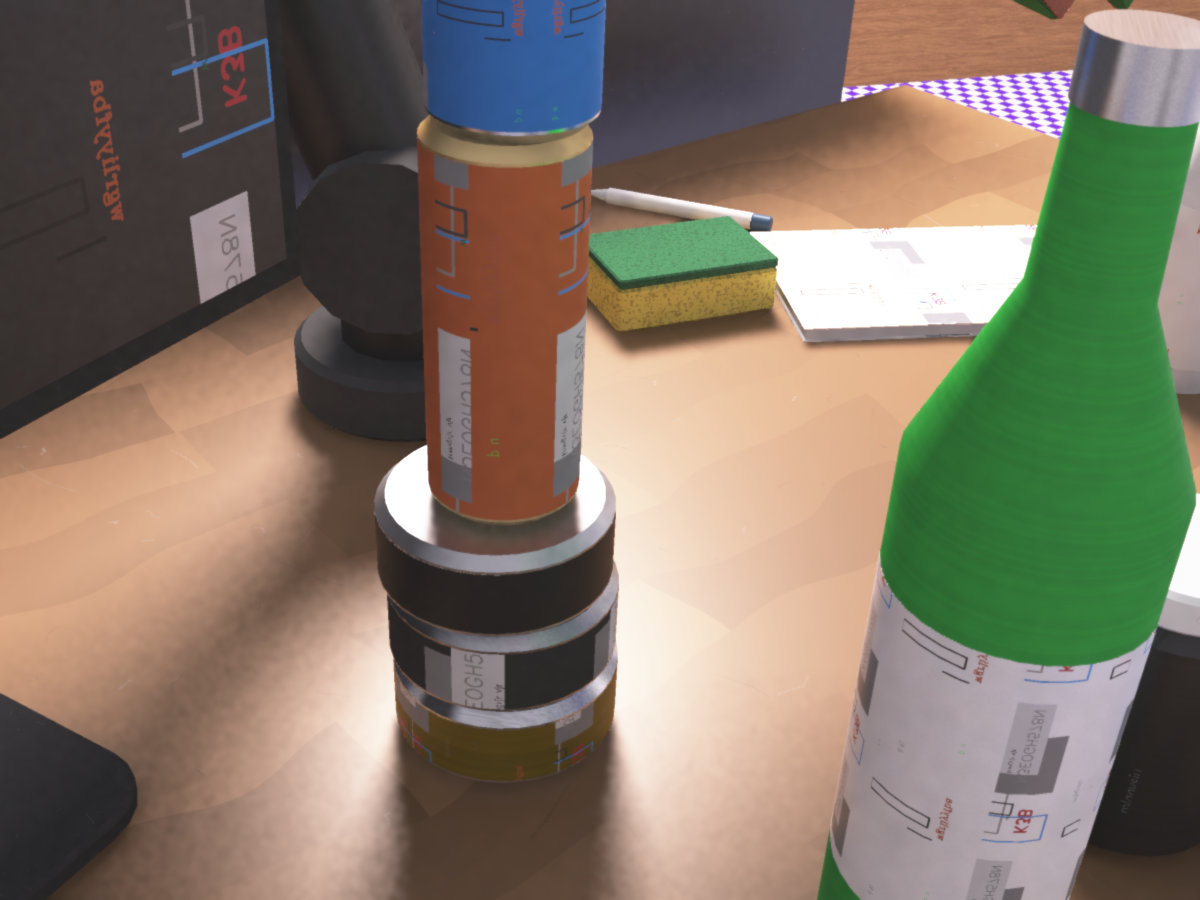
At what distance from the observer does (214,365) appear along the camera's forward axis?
77.4cm

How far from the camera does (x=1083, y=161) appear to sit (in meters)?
0.32

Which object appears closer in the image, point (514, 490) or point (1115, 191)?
point (1115, 191)

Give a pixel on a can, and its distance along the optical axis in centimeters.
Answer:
[503,320], 43.3 centimeters

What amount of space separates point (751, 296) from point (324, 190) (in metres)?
0.29

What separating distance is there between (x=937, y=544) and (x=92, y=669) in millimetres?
359

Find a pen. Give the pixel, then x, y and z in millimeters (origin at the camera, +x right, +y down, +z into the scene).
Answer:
[682, 208], at (56, -164, 964)

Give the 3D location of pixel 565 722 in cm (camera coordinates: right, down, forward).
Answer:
(-1.2, 9.8, 51.0)

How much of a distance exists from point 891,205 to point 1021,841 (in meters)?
0.68

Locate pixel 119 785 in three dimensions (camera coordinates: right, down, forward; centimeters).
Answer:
(-17.0, 11.8, 50.1)

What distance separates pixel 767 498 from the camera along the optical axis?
0.69 meters

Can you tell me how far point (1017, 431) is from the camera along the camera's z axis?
34.2 centimetres

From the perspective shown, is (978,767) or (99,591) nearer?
(978,767)

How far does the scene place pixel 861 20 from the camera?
3.73 metres

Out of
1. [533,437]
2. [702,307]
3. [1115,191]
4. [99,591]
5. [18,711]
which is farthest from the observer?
[702,307]

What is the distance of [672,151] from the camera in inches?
42.36

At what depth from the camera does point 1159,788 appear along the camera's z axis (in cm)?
47.9

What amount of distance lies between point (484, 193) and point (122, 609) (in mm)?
288

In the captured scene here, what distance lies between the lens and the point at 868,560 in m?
0.65
